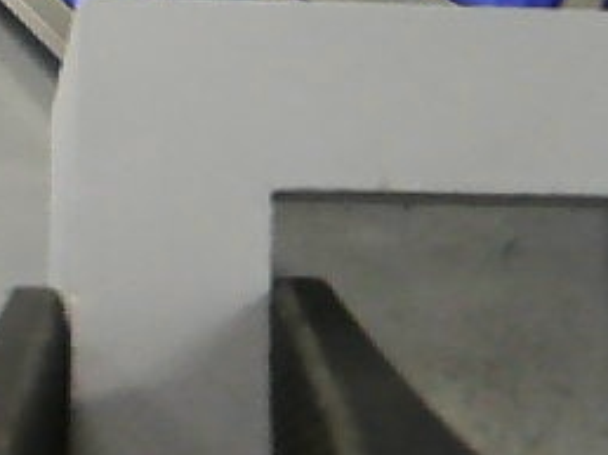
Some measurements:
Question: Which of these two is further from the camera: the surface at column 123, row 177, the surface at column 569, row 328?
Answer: the surface at column 569, row 328

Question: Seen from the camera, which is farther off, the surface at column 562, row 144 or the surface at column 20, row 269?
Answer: the surface at column 20, row 269

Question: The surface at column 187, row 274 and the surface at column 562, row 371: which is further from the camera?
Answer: the surface at column 562, row 371

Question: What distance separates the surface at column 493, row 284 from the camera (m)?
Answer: approximately 0.140 m

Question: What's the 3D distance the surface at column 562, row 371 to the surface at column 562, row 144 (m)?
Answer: approximately 0.027 m

